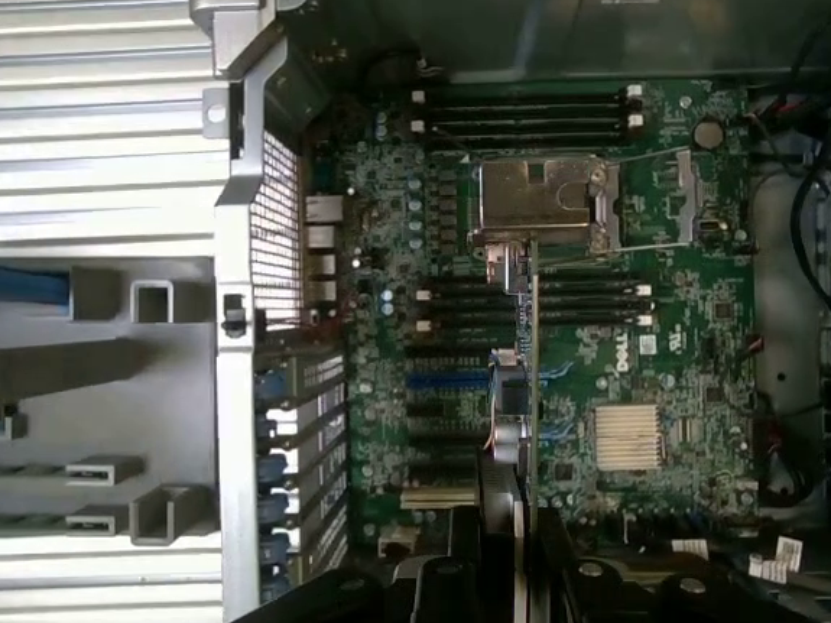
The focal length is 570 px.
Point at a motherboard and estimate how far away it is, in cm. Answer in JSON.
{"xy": [643, 350], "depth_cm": 39.5}
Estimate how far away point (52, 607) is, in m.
0.427
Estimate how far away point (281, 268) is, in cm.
32.9
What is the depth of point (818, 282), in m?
0.398
